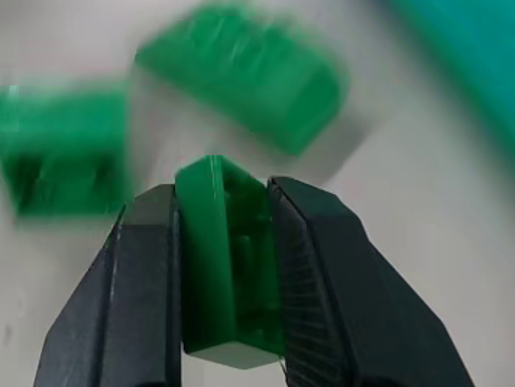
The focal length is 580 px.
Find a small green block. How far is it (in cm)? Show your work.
Position in the image: (248, 61)
Edge pixels: (179, 21), (334, 114)
Size in pixels = √((334 − 179)² + (114 − 21)²) = 181 px
Real size ≈ 5.6 cm
Depth = focal length × real size / size in pixels = 580 × 5.6 / 181 = 17.9 cm
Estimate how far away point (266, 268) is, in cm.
9.1
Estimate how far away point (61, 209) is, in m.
0.147
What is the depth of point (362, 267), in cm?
6.9
